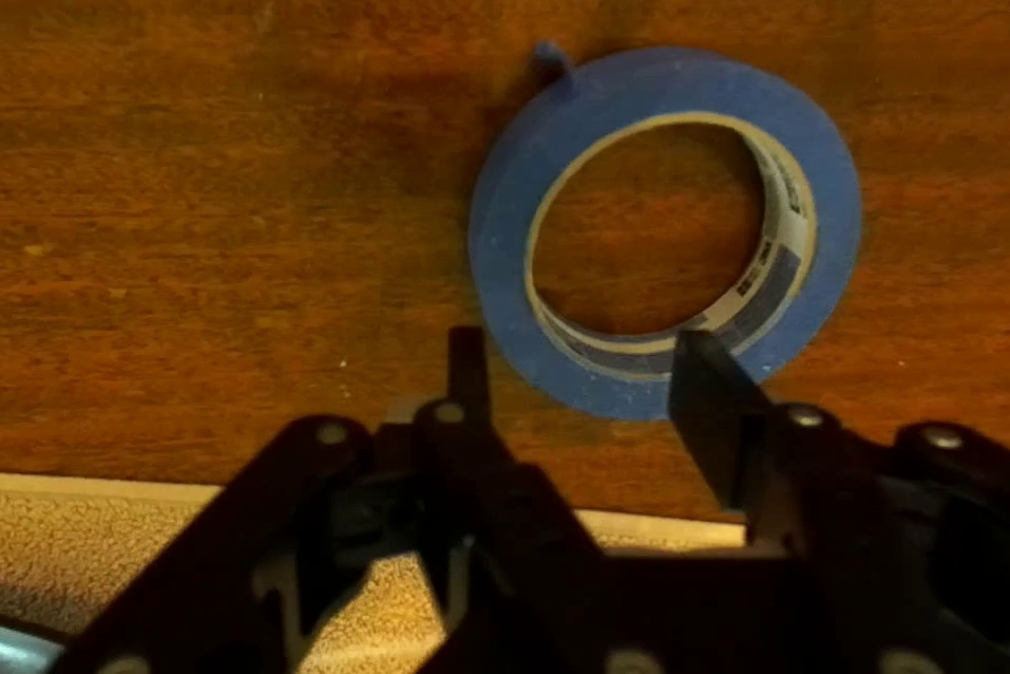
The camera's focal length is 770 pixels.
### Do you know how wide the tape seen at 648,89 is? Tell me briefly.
Somewhere near 114 millimetres.

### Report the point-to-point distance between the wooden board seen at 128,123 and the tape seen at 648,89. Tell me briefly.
Roughly 140 millimetres.

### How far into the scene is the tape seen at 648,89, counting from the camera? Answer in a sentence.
The depth is 198 millimetres.

